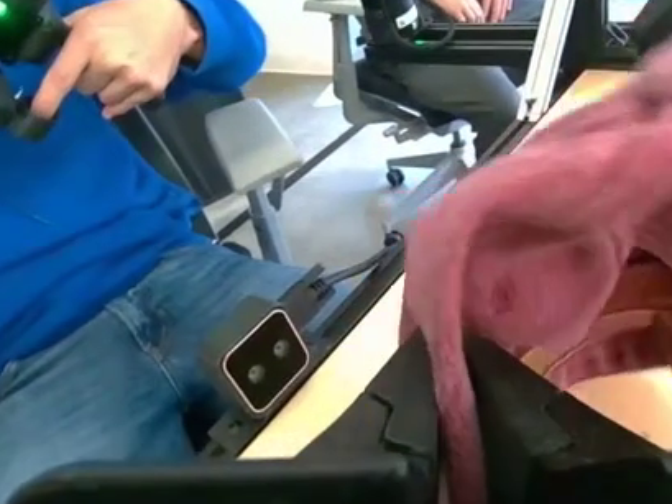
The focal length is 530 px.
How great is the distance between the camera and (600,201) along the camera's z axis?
0.10 m

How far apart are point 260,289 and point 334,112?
212.3 centimetres

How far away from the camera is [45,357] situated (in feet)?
2.06

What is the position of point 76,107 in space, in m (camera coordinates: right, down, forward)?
(-0.311, -0.175, 0.681)

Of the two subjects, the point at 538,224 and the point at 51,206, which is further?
the point at 51,206

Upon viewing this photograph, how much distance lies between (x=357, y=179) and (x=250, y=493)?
207.6 cm

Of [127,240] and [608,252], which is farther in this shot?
[127,240]

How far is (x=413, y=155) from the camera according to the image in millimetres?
2025

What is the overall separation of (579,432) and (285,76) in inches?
136.79

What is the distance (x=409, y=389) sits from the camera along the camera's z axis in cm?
7.4

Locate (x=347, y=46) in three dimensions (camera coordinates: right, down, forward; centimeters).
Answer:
(3.3, -52.4, 136.4)

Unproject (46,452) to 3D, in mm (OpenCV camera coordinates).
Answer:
(-284, 199, 560)

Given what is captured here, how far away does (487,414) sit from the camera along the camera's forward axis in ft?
0.24

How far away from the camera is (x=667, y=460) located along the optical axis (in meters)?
0.04

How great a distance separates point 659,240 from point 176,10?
51.7 cm

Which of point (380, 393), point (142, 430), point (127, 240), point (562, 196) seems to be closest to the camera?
point (380, 393)

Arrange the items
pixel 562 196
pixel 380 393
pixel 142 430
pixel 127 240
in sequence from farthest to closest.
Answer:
pixel 127 240 > pixel 142 430 > pixel 562 196 > pixel 380 393

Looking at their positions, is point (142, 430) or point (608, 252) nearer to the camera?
point (608, 252)

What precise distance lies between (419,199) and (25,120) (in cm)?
147.3

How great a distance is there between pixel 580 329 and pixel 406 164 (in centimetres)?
190.1

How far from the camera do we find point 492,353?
86 millimetres

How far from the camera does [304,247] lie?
1827 millimetres

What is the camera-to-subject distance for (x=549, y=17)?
0.47 metres
